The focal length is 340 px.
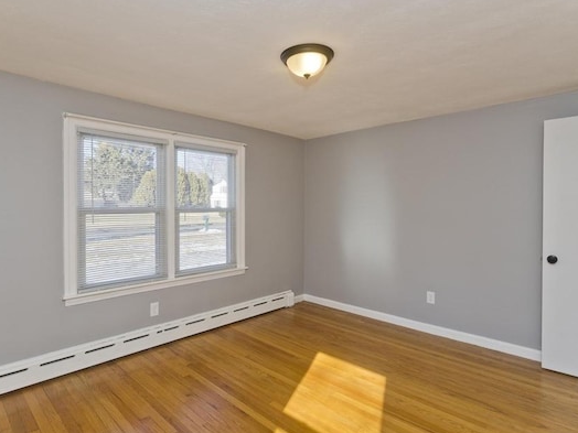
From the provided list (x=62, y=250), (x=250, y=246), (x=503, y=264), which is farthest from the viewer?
(x=250, y=246)

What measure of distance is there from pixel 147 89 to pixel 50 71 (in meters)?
0.70

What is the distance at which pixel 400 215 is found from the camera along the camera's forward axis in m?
4.09

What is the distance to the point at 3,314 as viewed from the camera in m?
2.43

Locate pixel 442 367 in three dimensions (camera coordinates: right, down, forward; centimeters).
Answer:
(134, 132, 303)

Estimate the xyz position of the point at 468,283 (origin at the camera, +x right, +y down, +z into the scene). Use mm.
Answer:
(1848, 696, 3608)

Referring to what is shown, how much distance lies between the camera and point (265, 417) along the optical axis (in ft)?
7.44

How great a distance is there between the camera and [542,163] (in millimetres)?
3169

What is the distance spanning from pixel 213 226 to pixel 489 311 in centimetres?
303

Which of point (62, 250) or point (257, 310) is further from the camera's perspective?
point (257, 310)

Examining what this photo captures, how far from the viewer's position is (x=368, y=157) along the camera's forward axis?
4336 millimetres

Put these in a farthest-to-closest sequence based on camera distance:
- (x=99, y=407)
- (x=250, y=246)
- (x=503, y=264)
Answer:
1. (x=250, y=246)
2. (x=503, y=264)
3. (x=99, y=407)

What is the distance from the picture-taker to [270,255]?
179 inches

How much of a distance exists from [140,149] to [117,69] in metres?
0.90

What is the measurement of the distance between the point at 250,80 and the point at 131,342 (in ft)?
8.52

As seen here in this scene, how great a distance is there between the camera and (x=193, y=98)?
10.2 ft

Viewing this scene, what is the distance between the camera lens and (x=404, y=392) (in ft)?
8.52

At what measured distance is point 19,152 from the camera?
2494mm

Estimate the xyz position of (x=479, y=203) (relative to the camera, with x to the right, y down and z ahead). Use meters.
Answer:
(1.92, -0.14, 3.54)

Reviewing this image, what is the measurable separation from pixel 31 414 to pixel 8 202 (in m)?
1.52

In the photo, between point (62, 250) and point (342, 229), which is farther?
point (342, 229)

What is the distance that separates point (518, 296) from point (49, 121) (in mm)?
4432

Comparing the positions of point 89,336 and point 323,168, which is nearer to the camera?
point 89,336
